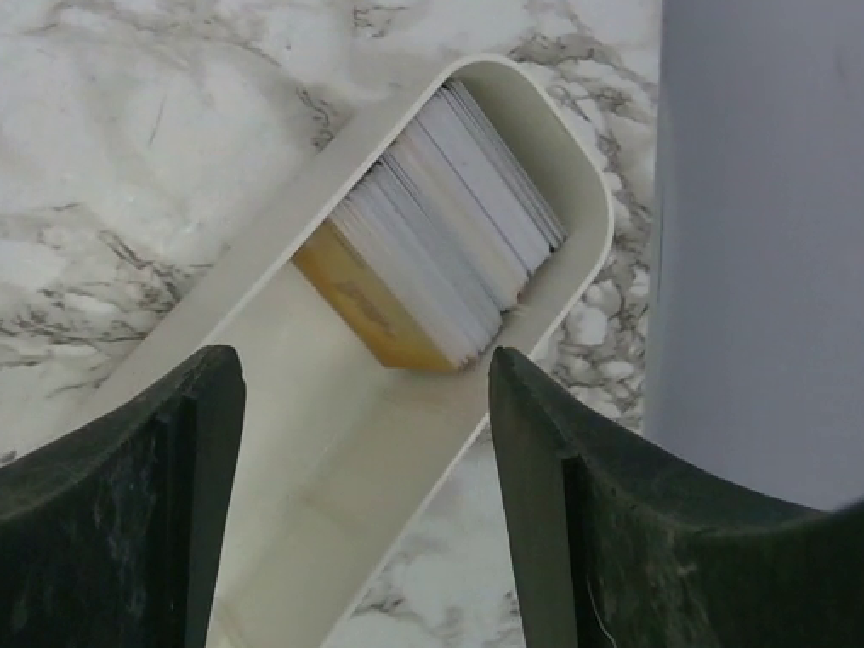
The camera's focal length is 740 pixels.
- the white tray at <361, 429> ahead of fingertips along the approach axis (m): 0.073
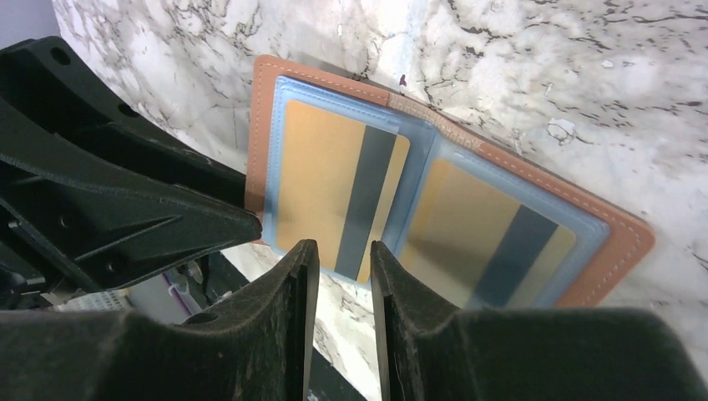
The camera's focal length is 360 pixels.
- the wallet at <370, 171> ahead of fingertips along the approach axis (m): 0.024
